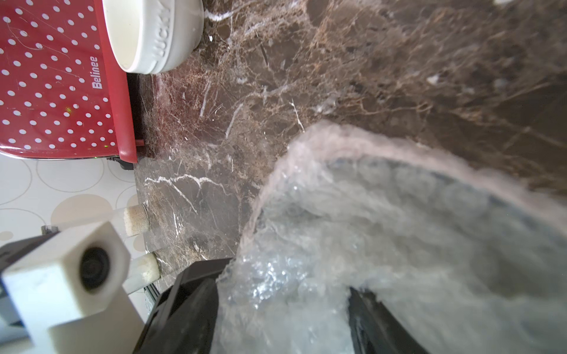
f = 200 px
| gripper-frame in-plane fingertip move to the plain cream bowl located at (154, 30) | 0.10m left, 0.11m up. |
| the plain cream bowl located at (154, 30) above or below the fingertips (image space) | Above. |
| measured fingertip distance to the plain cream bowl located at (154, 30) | 0.19m. |
